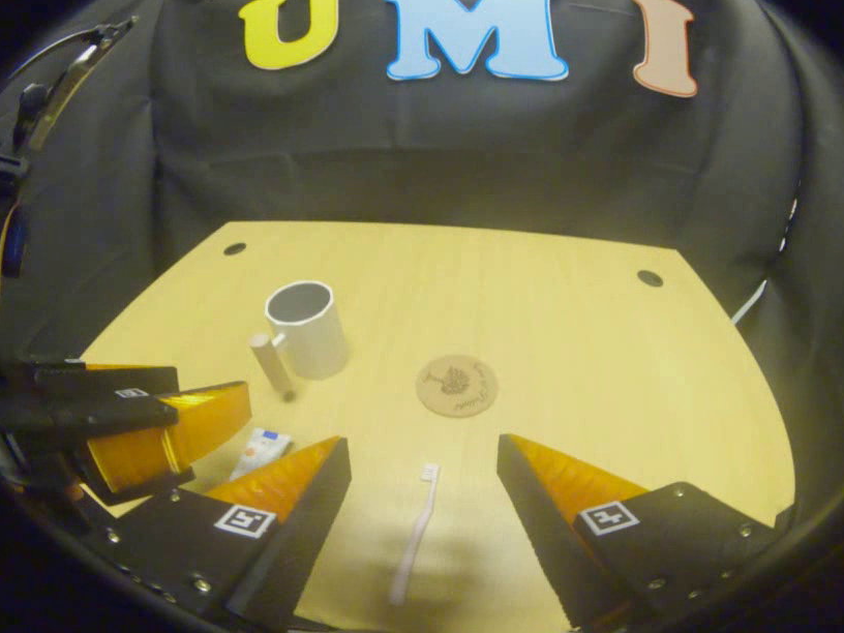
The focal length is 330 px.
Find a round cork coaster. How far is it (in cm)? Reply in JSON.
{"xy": [457, 380], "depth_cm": 35.6}
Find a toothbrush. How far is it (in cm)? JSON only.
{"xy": [430, 468], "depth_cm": 26.8}
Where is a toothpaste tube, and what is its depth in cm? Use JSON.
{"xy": [269, 444], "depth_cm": 25.3}
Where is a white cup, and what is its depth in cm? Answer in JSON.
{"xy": [301, 304], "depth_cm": 36.3}
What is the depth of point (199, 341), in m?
0.387
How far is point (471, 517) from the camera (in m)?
0.224
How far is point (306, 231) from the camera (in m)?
0.698
